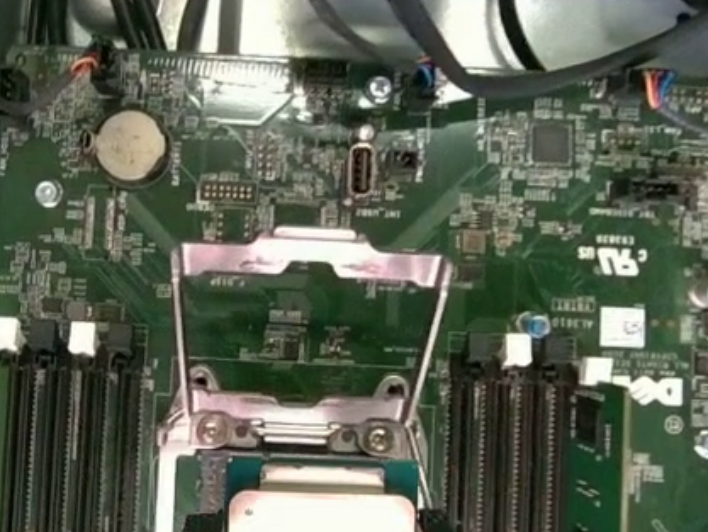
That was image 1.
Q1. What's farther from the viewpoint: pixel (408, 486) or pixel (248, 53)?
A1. Probably pixel (248, 53).

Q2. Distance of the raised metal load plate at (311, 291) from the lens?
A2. 0.194 meters from the camera.

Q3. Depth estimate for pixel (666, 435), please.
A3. 0.205 meters, roughly.

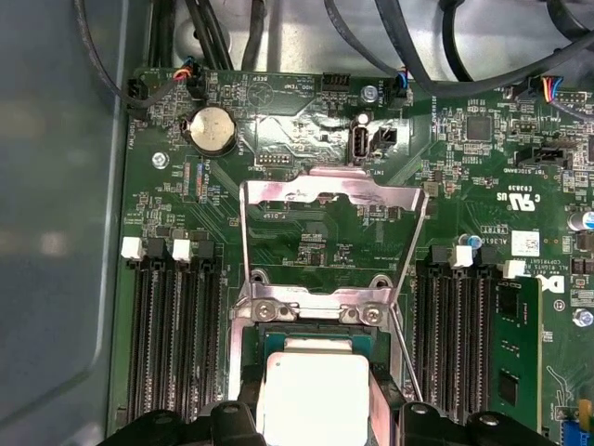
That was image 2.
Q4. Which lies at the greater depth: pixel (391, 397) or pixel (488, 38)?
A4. Pixel (488, 38) is the farther one.

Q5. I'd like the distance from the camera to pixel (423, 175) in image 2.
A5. Maybe 0.169 meters.

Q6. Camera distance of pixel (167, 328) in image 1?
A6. Estimated at 0.188 meters.

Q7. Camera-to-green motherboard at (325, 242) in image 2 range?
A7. That's 0.166 meters.

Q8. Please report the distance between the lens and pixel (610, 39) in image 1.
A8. Its depth is about 0.224 meters.

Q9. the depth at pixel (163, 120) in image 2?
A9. Pixel (163, 120) in image 2 sits about 0.168 meters away.

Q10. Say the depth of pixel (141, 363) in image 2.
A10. 0.159 meters or so.

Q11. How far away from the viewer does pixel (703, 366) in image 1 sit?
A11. Approximately 0.206 meters.

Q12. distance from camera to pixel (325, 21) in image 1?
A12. Approximately 0.215 meters.

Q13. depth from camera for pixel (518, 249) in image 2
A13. About 0.167 meters.

